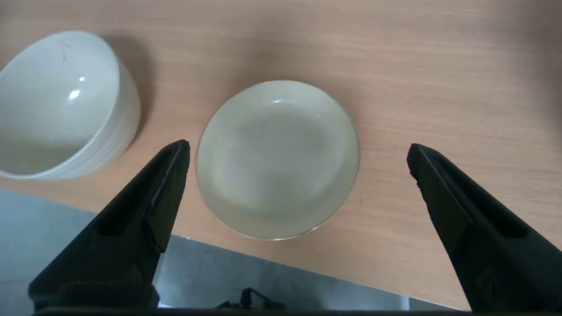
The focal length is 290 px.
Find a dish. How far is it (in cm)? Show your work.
Pixel: (277, 158)
Edges: (197, 160), (358, 160)
Apparent size = 358 − 197 = 161 px
Actual size ≈ 14.7 cm
Depth = focal length × actual size ÷ apparent size = 290 × 14.7 ÷ 161 = 26.5 cm
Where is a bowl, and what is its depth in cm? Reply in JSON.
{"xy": [61, 101], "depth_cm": 32.2}
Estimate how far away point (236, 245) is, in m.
0.271
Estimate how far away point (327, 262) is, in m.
0.250
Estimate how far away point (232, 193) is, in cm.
27.1
